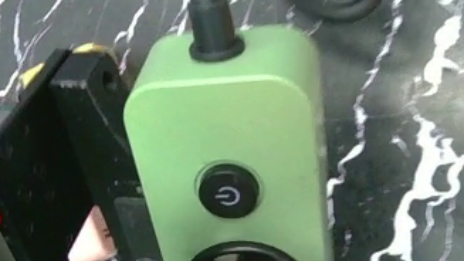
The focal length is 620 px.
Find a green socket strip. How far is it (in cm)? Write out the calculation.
Position in the image: (223, 118)
Edge pixels: (140, 174), (325, 161)
Span in the image = √((325 − 140)² + (174 − 161)²) = 185 px
True span ≈ 4.3 cm
Depth = focal length × true span / span in the image = 620 × 4.3 / 185 = 14.4 cm
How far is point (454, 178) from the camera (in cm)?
27.4
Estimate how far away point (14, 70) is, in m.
0.36
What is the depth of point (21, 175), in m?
0.17
